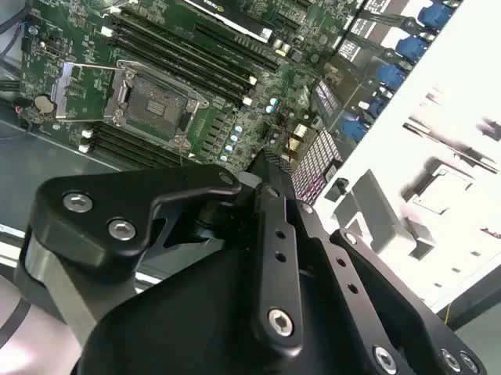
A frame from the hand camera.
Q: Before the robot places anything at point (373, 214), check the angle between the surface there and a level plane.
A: 81 deg
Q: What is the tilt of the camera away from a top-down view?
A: 33 deg
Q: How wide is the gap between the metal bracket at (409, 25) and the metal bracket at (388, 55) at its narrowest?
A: 0.5 in
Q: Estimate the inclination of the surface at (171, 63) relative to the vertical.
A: 88 deg
